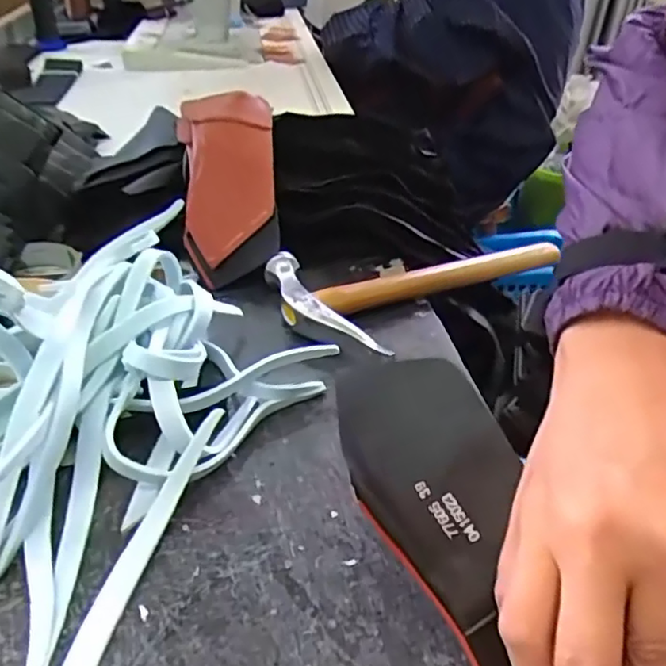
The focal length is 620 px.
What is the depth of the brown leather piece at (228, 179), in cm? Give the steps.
Opposite edges: (223, 93), (234, 281)
True size ≈ 15.1 cm
Size in pixels = sqrt((234 - 223)^2 + (281 - 93)^2) = 188 px
Depth = focal length * true size / size in pixels = 620 * 15.1 / 188 = 49.8 cm
